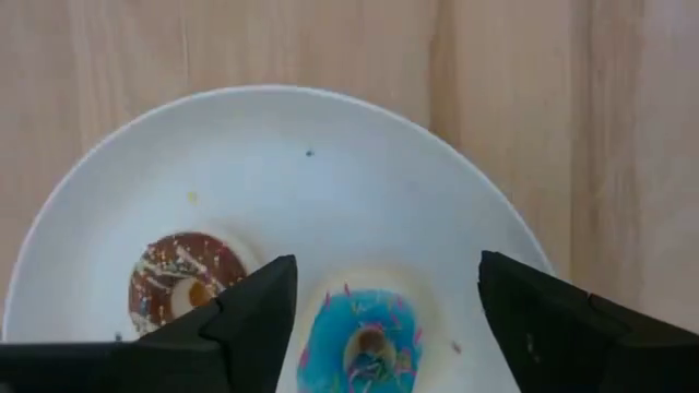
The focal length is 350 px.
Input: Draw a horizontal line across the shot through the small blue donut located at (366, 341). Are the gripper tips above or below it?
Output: Above.
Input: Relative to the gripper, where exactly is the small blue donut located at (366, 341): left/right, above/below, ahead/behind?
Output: Left by 6 millimeters, then down by 22 millimeters, then back by 10 millimeters.
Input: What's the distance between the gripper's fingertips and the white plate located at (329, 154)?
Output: 42 millimeters.
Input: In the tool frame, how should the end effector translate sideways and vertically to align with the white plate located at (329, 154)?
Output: Left by 18 millimeters, then up by 28 millimeters.
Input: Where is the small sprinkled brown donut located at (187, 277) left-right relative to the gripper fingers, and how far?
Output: Left by 65 millimeters.
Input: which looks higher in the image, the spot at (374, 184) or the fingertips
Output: The spot at (374, 184).
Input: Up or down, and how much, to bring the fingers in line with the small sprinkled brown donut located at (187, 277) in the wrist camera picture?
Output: Down by 9 millimeters.
